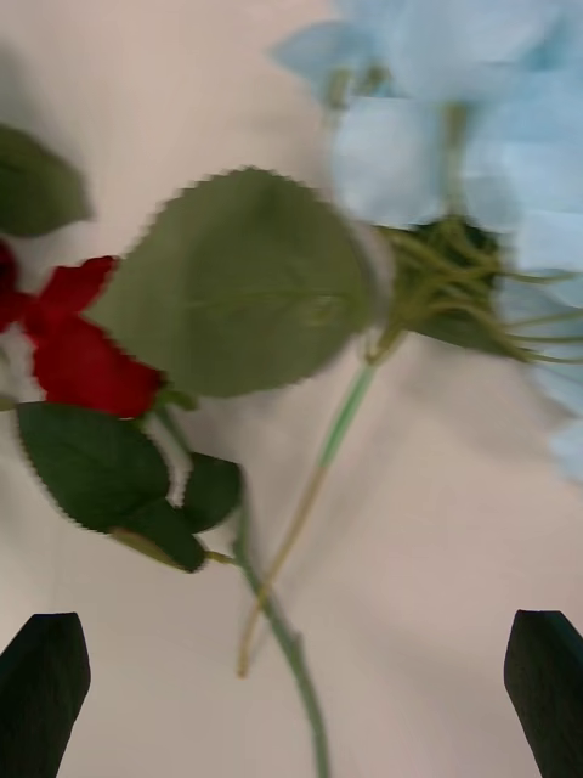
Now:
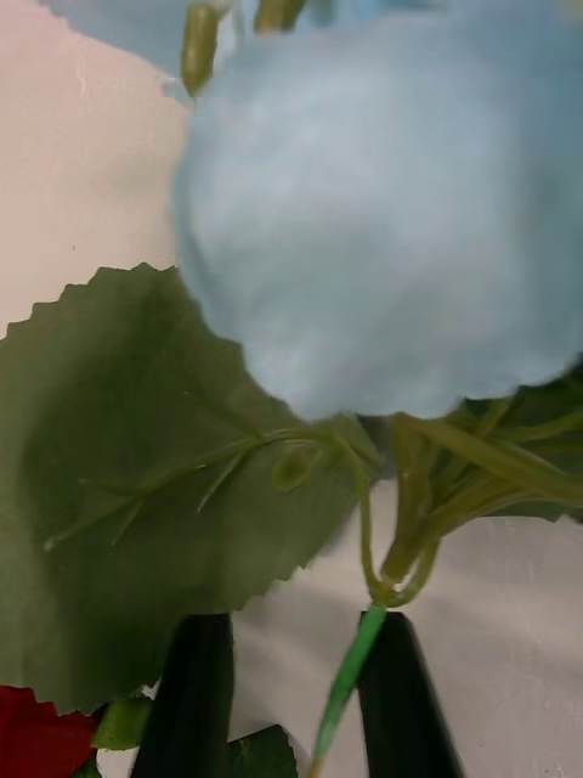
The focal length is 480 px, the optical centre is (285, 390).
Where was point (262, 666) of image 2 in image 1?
[242, 421]
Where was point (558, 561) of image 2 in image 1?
[424, 378]
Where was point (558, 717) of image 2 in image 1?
[398, 472]
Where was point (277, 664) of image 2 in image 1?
[251, 421]
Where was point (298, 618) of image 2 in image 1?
[274, 391]
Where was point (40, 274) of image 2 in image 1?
[188, 141]
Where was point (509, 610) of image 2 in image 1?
[391, 404]
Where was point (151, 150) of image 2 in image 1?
[281, 88]
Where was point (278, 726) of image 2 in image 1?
[239, 463]
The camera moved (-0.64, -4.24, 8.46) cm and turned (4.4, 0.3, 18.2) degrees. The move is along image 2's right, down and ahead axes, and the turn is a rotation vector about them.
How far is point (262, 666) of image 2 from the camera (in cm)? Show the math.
Match in image 1: (242, 421)
Lens distortion: small
Without the rotation = (242, 421) rotated by (-4.4, -0.3, -18.2) degrees = (257, 470)
Parallax in y = 470 - 666 = -196 px
Pixels from centre = 470 - 390 = 80 px
Depth = (focal length * move down - pixels from centre * move ahead) / parallax = (480 * (-4.24) - 80 * 8.46) / (-196) = (-2035.2 - 676.8) / (-196) = -2712 / (-196) = 13.8 cm
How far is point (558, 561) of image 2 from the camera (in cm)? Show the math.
Match in image 1: (424, 378)
Lens distortion: small
Without the rotation = (424, 378) rotated by (-4.4, -0.3, -18.2) degrees = (416, 372)
Parallax in y = 372 - 561 = -189 px
Pixels from centre = 372 - 390 = -18 px
Depth = (focal length * move down - pixels from centre * move ahead) / parallax = (480 * (-4.24) - (-18) * 8.46) / (-189) = (-2035.2 - (-152.28)) / (-189) = -1882.92 / (-189) = 10.0 cm
